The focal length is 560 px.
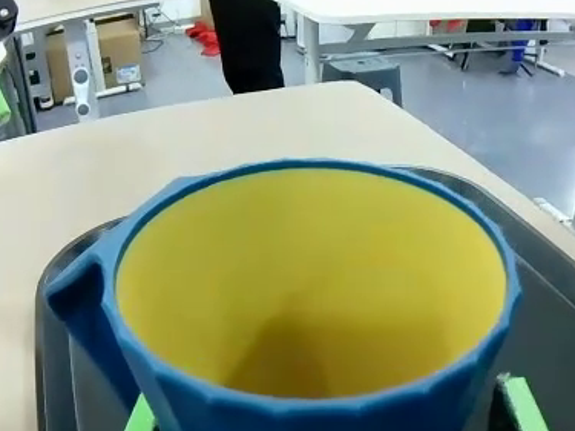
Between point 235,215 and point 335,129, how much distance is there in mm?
333

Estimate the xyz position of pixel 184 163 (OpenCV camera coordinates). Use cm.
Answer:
(-7.7, -3.9, 40.9)

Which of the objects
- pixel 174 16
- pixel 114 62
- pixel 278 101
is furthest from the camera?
pixel 174 16

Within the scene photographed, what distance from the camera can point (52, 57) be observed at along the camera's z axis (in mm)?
2831

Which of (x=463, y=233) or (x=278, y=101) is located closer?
(x=463, y=233)

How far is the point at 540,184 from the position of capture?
2125 millimetres

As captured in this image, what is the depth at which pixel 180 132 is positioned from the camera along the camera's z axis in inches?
18.05

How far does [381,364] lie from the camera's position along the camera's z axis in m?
0.15

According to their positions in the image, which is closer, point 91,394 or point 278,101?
point 91,394

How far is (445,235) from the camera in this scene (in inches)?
4.78

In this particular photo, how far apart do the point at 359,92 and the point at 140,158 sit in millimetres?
226

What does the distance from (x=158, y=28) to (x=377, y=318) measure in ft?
14.57

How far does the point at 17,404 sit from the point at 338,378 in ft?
0.52

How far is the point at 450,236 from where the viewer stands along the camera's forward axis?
0.395 feet

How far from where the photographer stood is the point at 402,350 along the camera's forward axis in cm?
13.9

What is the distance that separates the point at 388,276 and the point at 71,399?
0.517 feet

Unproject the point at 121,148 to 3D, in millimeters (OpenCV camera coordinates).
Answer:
(-136, -56, 439)

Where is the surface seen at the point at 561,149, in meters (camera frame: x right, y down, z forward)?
(1.305, -0.327, 2.412)

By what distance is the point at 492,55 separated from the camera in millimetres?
3697

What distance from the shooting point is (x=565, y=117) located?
9.014 feet

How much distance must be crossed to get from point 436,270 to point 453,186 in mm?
230

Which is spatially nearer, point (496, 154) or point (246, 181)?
point (246, 181)

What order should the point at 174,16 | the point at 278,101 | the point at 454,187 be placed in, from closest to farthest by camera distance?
the point at 454,187, the point at 278,101, the point at 174,16
